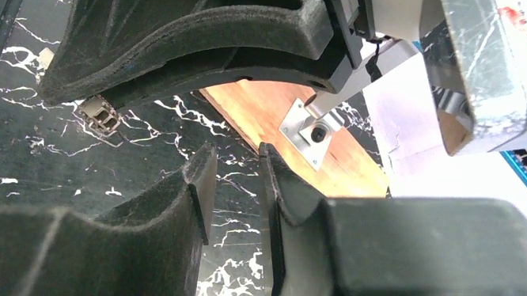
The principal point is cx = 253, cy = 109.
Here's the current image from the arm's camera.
how far is the silver metal bracket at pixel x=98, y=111 from the camera along each axis (x right, y down, z forward)? give three numbers in meters. (-0.062, 0.001, 0.136)
